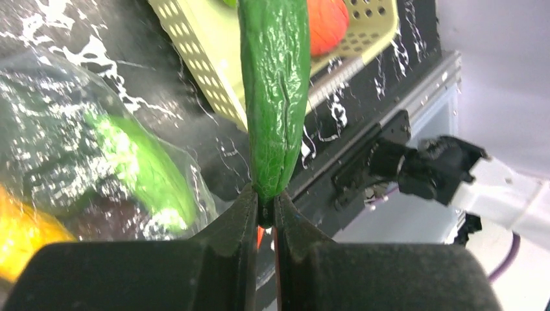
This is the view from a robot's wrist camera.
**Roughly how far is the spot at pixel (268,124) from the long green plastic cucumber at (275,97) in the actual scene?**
1.1cm

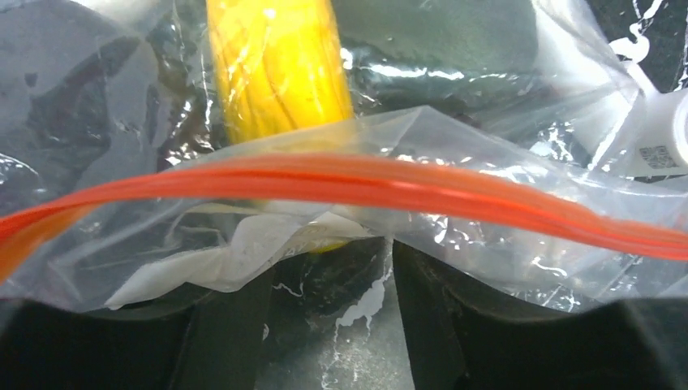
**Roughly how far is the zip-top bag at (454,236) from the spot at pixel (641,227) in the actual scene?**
9.0cm

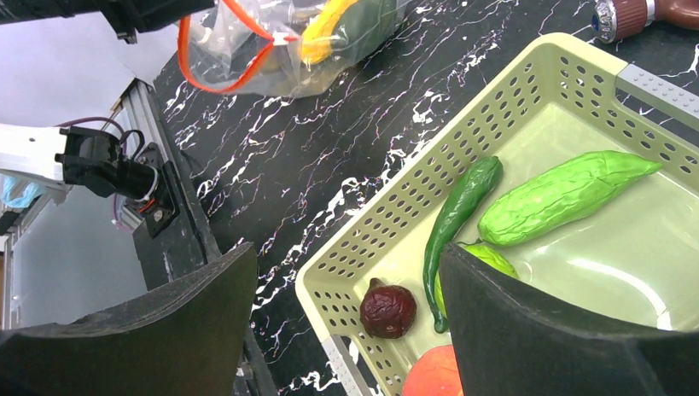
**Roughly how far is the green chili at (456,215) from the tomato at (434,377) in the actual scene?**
13.5cm

